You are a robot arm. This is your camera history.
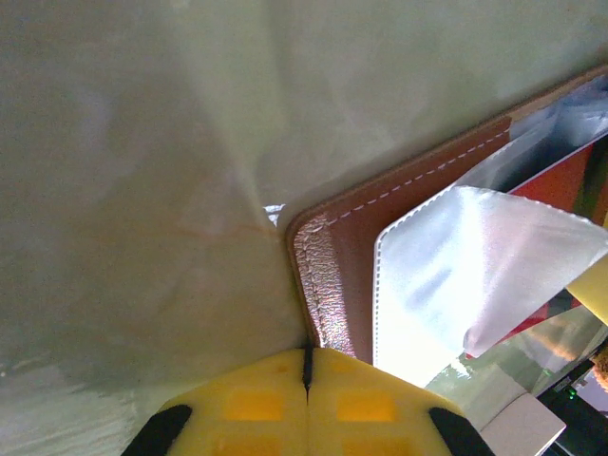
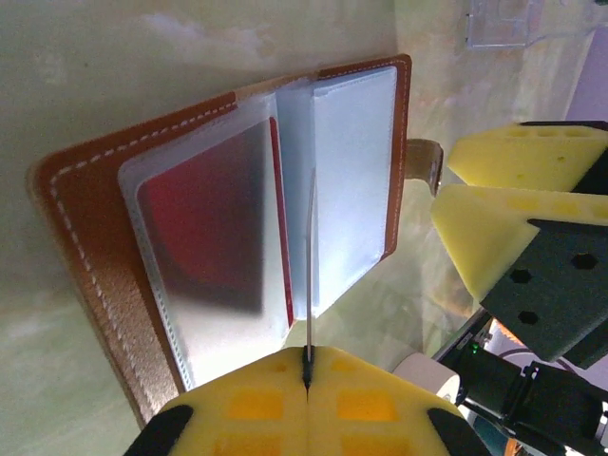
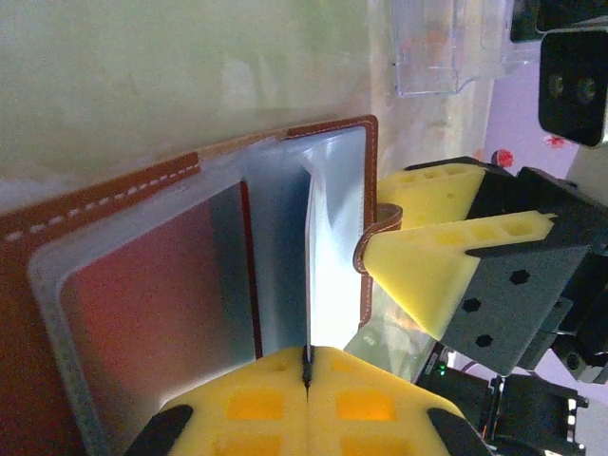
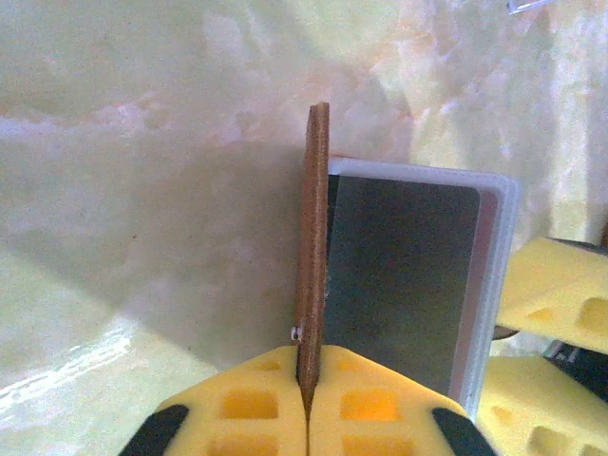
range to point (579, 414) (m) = 0.110
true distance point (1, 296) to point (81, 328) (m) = 0.020
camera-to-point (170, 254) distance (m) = 0.113
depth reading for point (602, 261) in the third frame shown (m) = 0.128
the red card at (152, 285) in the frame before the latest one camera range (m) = 0.087
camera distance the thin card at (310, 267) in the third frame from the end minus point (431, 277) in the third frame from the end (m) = -0.156
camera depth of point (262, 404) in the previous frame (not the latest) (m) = 0.070
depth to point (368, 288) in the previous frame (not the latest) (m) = 0.172
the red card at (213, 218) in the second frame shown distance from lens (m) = 0.098
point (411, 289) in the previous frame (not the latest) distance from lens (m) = 0.133
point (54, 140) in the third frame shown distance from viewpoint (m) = 0.066
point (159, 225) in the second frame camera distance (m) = 0.084
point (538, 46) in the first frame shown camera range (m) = 0.080
